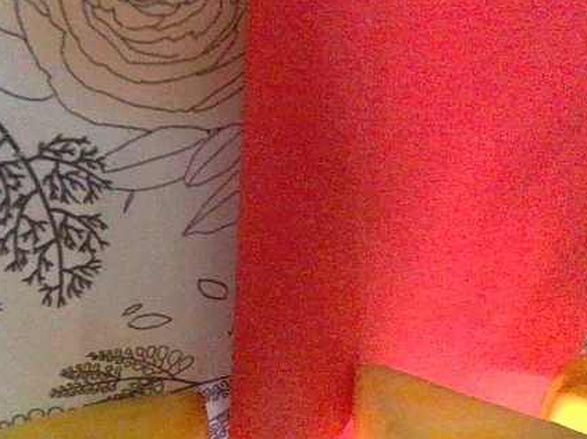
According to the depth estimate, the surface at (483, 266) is 4.2 inches from the camera.
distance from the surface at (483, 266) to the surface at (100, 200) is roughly 2.8 inches
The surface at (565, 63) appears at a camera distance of 3.8 inches.
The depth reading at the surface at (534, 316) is 4.7 inches.
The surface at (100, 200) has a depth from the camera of 2.7 inches.
